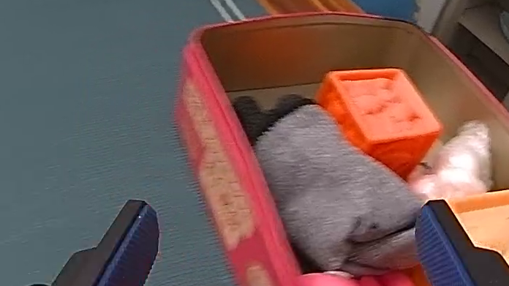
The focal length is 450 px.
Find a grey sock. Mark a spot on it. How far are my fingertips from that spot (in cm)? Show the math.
Where the fingertips would meet: pixel (285, 204), depth ≈ 13.1 cm
Grey sock: pixel (350, 214), depth ≈ 18.2 cm
Forward = object depth - fingertip depth = 18.2 - 13.1 = 5.1 cm
Right of the fingertips ≈ 2.7 cm
Down from the fingertips ≈ 1.8 cm
Straight-line distance = sqrt(forward^2 + right^2 + down^2) = sqrt(5.1^2 + 2.7^2 + 1.8^2) = 6.0 cm
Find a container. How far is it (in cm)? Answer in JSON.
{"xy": [277, 56], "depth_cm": 29.5}
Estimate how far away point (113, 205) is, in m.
0.221
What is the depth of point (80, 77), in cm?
28.1
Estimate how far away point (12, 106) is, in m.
0.248
